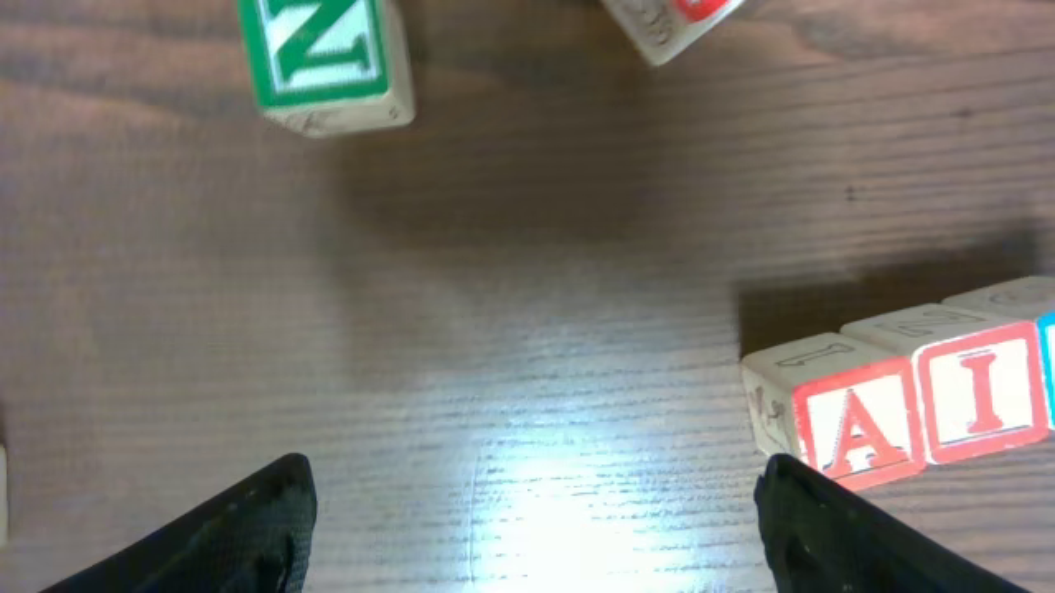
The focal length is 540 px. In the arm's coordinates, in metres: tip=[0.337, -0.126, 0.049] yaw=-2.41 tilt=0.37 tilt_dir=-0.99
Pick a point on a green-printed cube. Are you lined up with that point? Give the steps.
Green-printed cube: pixel (323, 43)
Where the gripper would land: (517, 397)
Gap right in the picture ≈ -0.041 m
Gap up in the picture ≈ 0.084 m
Picture right, in the arm's axes = (cos(yaw), sin(yaw)) = (cos(-2.41), sin(-2.41)) = (-0.744, -0.668)
Picture up, in the arm's axes = (-sin(yaw), cos(yaw)) = (0.668, -0.744)
Move = gap right × picture right + gap up × picture up = -0.041 × (-0.744, -0.668) + 0.084 × (0.668, -0.744) = (0.087, -0.035) m
Target = tip + move = (0.337, -0.126) + (0.087, -0.035) = (0.424, -0.161) m
Length of the move = √(0.087² + (-0.035)²) = 0.094 m
Lined up (within 0.02 m)? 0.094 ≥ 0.02, so no
